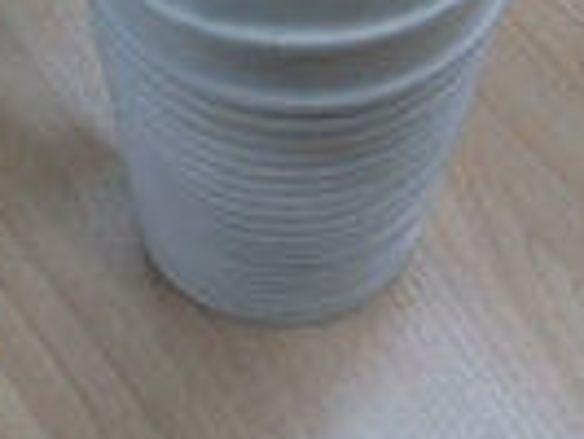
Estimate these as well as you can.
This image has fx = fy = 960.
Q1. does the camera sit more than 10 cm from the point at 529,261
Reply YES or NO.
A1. YES

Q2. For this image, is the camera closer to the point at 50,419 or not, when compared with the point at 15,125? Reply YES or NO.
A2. YES

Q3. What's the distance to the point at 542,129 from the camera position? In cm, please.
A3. around 26 cm

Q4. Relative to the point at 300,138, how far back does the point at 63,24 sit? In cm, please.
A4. around 12 cm

